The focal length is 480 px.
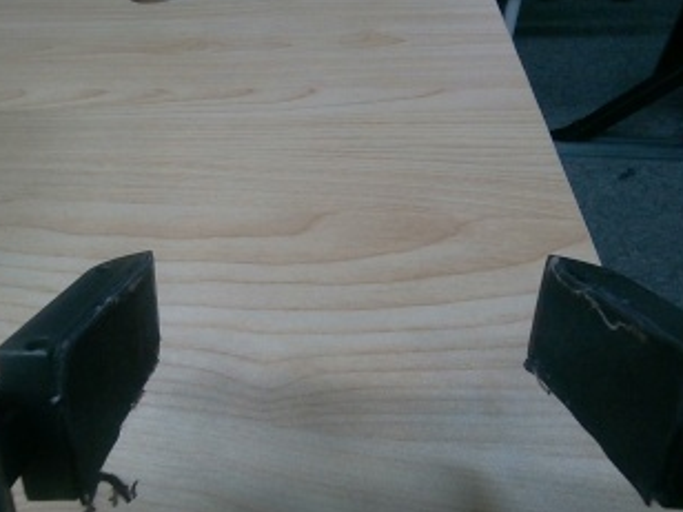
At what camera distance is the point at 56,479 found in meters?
0.065

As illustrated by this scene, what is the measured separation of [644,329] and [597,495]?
64 mm

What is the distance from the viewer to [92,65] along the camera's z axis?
28.1 cm

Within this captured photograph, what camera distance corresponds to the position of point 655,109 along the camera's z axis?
1.469 metres

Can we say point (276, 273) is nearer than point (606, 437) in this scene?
No

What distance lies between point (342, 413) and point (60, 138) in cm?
19.5

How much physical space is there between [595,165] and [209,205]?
4.326ft

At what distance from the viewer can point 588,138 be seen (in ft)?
4.484

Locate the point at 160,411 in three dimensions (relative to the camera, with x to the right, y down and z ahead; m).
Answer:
(-0.050, 0.043, 0.128)

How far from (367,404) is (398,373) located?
0.013 m

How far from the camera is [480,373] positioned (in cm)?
13.7

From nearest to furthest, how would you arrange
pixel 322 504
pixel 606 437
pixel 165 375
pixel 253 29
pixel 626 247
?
pixel 606 437 → pixel 322 504 → pixel 165 375 → pixel 253 29 → pixel 626 247

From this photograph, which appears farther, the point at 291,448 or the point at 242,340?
the point at 242,340

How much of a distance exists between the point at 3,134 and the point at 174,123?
8.9cm

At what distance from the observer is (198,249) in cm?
17.1

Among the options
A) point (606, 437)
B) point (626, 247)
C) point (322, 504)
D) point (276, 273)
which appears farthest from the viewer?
point (626, 247)

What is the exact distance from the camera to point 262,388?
0.133 metres

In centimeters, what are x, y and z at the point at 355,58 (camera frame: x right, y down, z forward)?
(0.8, -11.2, 27.5)

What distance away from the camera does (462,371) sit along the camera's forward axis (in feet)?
0.452

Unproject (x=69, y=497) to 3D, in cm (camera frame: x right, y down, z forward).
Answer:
(-4.0, 3.5, 6.6)

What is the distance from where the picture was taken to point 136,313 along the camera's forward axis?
83 mm

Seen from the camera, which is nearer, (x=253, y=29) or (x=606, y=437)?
(x=606, y=437)

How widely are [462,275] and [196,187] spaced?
111 mm
